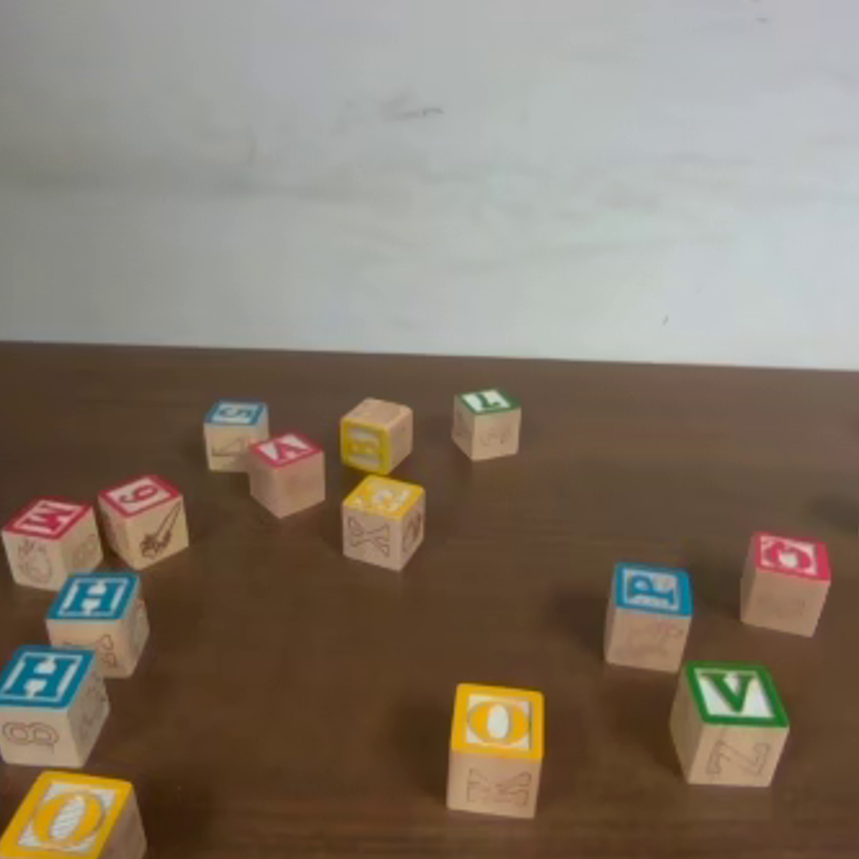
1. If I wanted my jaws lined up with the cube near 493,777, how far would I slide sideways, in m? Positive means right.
0.030
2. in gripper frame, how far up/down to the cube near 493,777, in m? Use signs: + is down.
0.146
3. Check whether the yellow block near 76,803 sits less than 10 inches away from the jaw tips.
yes
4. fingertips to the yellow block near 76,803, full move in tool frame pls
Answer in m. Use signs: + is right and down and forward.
-0.101, 0.134, 0.113
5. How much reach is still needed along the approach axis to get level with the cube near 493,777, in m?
0.136
